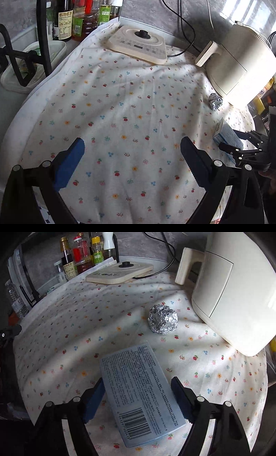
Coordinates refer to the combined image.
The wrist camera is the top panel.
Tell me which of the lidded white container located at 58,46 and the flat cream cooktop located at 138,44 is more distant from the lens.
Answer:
The flat cream cooktop
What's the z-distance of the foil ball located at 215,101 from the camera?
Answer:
26.9 centimetres
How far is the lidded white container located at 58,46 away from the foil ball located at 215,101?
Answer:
43.0 centimetres
